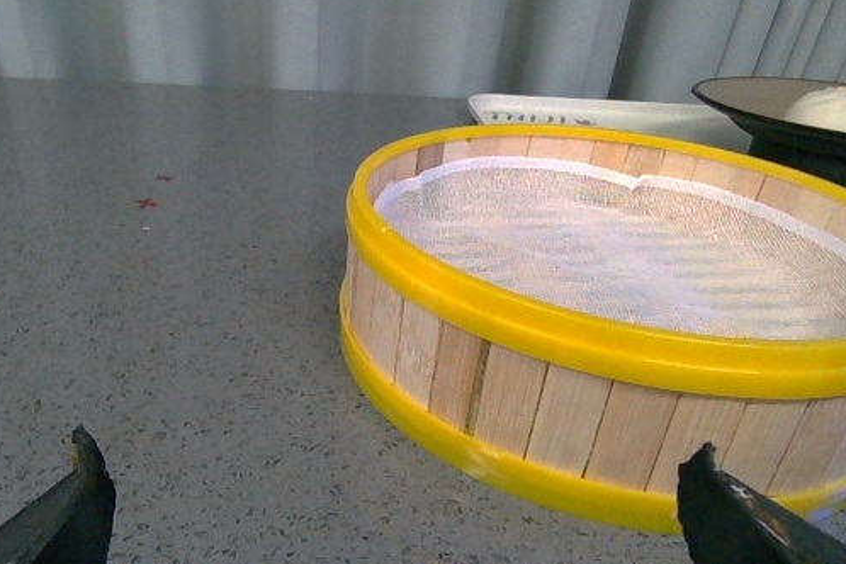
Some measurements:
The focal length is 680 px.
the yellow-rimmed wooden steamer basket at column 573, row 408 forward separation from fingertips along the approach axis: 8.2 centimeters
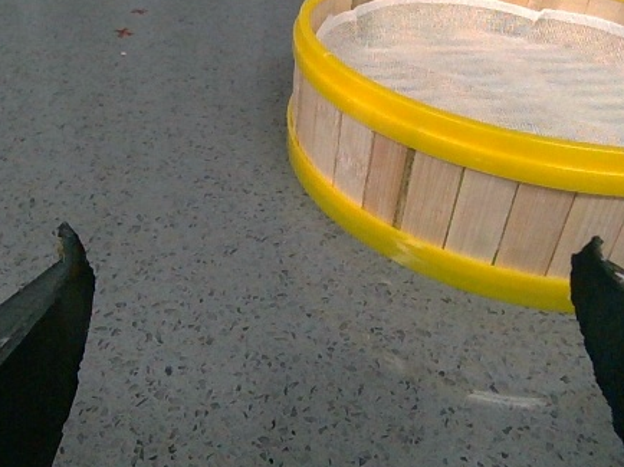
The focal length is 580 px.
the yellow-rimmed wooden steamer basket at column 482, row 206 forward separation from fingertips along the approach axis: 8.2 centimeters
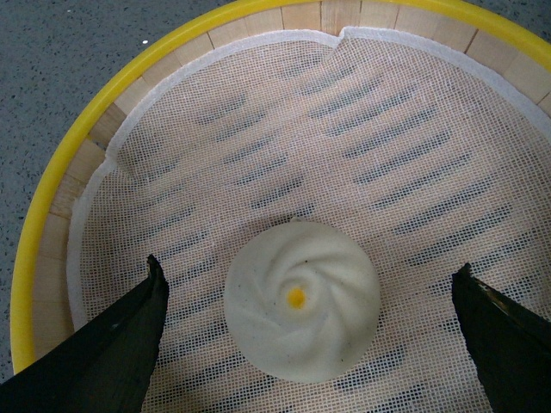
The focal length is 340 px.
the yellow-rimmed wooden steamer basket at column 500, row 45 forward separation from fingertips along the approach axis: 6.6 centimeters
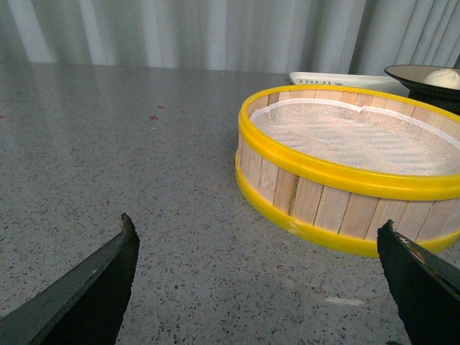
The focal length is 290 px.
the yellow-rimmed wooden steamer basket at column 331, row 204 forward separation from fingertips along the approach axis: 8.3 centimeters
